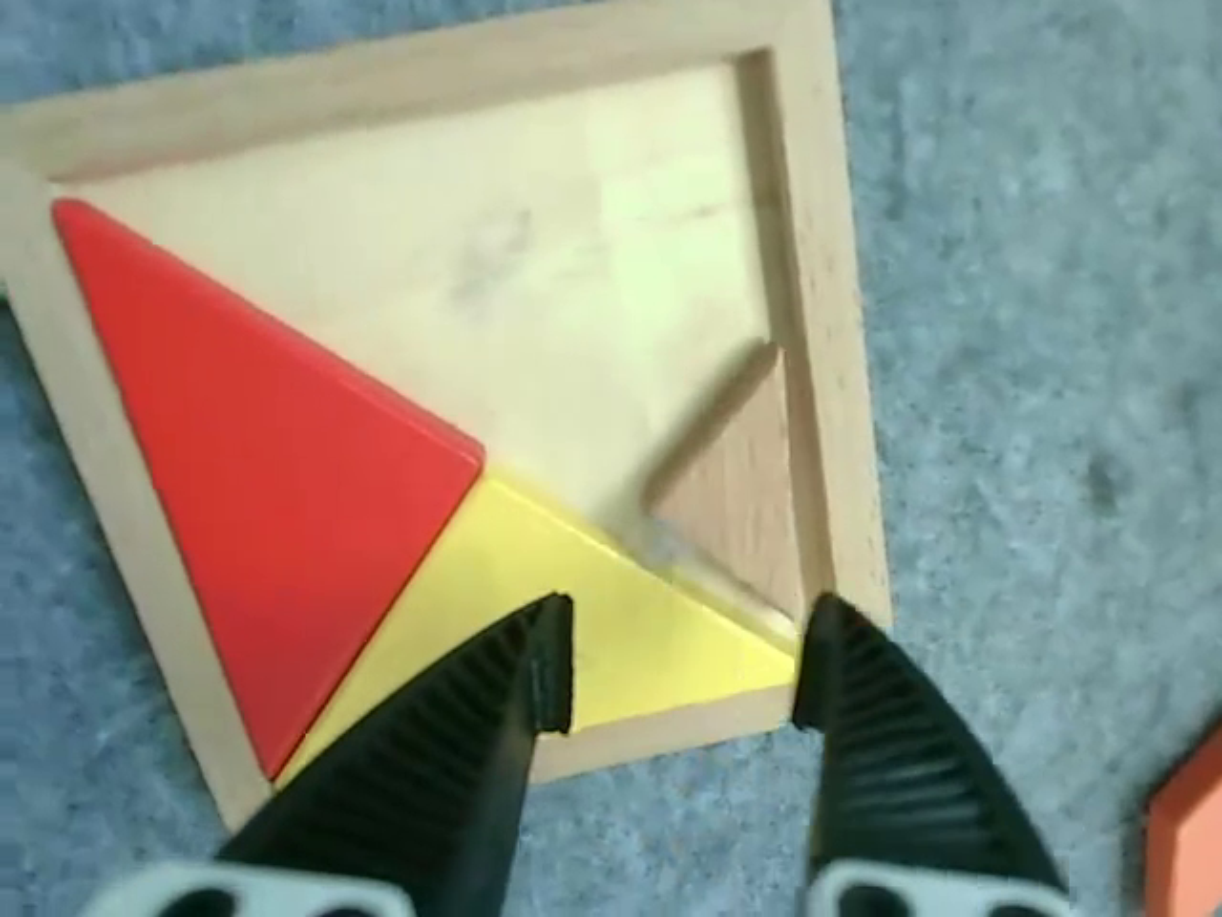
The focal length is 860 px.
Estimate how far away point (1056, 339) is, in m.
0.149
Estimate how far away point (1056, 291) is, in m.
0.147
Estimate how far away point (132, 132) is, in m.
0.117
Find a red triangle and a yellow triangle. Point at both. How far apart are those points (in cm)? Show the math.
Red triangle: pixel (287, 497), depth ~ 13.2 cm
Yellow triangle: pixel (613, 648), depth ~ 14.4 cm
Offset in the image plane ~ 5.6 cm
Depth offset = 14.4 - 13.2 = 1.2 cm
Straight-line distance = sqrt(offset in the image plane**2 + depth offset**2) = sqrt(5.6**2 + 1.2**2) = 5.7 cm
